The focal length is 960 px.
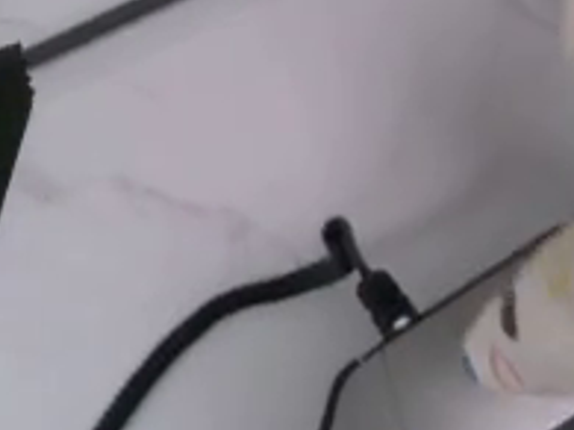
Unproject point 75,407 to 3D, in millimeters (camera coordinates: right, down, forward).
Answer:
(-186, 167, 864)

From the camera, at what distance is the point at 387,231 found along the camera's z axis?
873 mm

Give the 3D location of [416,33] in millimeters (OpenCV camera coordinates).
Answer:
(125, -176, 907)

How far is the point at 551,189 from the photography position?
86.5cm

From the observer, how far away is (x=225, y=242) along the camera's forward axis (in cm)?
88.7

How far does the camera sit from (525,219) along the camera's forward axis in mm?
861

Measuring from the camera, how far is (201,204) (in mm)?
898

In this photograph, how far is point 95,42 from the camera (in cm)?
95.0

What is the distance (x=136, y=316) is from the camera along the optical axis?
0.880 m

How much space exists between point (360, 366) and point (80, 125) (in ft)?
1.534

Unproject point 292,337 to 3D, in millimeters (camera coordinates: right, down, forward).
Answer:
(5, 106, 853)

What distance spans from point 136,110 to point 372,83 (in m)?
0.230

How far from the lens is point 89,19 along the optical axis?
0.958 metres

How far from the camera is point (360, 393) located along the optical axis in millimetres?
570

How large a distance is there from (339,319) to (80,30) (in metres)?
0.391

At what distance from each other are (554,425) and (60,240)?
52.9 cm

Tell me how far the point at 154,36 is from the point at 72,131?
123 millimetres
